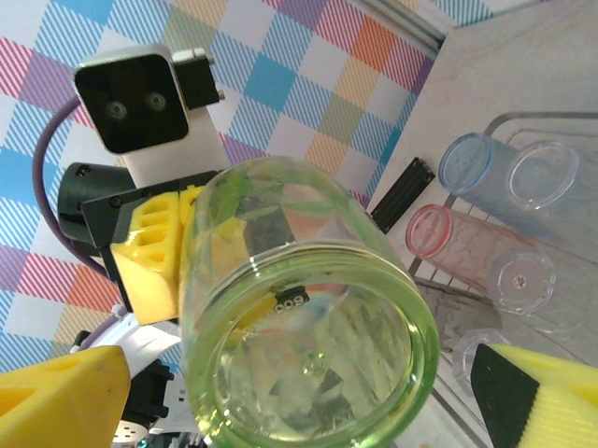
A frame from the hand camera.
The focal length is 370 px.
The spot at pixel (487, 70) — depth, in centimetres?
62.5 centimetres
Tell me how far into the scene the spot at pixel (464, 118) sits, measured from the camera. Give it in centimetres.
63.5 centimetres
How far back from the lens is the spot at pixel (473, 63), in centimetres?
66.3 centimetres
Estimate depth: the spot at pixel (501, 138). Give it in centimetres.
55.2 centimetres
How far off is the spot at pixel (417, 171) from whoever took this picture, in centimetres?
67.2 centimetres
How far is the spot at pixel (542, 305) from where the picture was taken, in centimetres?
32.1 centimetres
